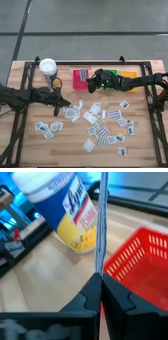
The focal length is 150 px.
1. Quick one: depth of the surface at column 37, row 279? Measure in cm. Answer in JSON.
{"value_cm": 39.9}
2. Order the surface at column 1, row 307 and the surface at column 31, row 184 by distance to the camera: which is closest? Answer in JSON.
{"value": "surface at column 31, row 184"}
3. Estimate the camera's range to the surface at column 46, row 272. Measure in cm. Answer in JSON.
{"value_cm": 40.2}
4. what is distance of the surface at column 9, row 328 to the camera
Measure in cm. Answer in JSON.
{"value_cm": 3.6}
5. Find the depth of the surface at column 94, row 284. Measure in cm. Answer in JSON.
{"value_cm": 8.7}
